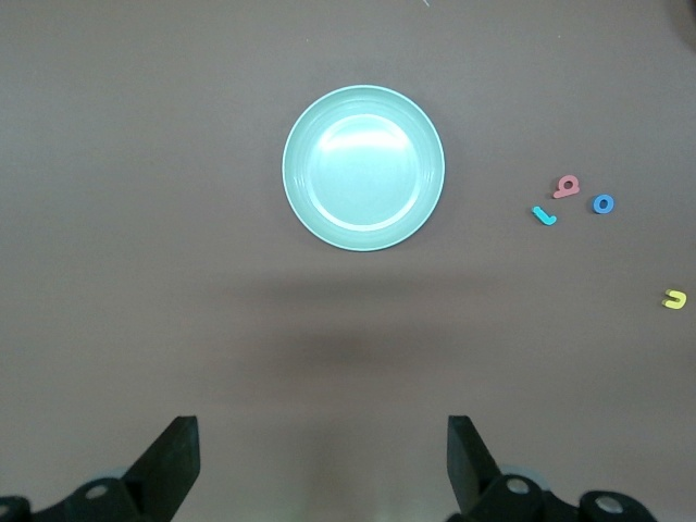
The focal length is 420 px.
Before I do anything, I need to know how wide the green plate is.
19.6 centimeters

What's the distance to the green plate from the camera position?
52.7 centimeters

